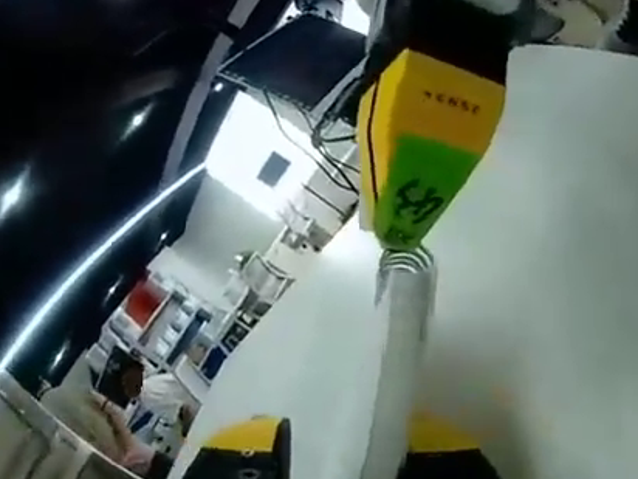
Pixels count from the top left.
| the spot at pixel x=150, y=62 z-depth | 2.7 m |
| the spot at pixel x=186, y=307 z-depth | 5.0 m |
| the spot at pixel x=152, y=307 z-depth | 4.7 m |
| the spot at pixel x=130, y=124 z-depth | 3.0 m |
